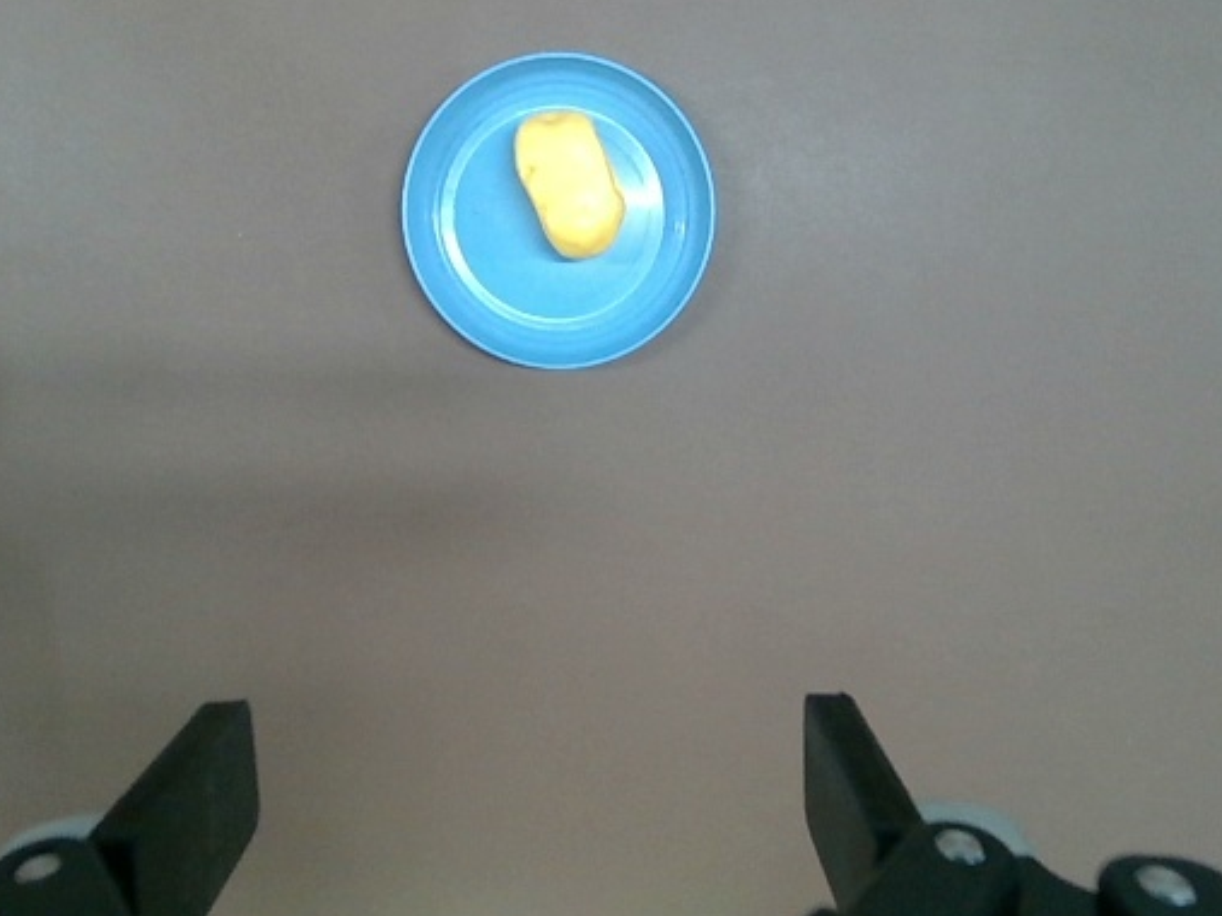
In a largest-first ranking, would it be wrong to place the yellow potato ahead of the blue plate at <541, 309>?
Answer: yes
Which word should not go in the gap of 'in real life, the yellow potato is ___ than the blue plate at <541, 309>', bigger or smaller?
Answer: bigger
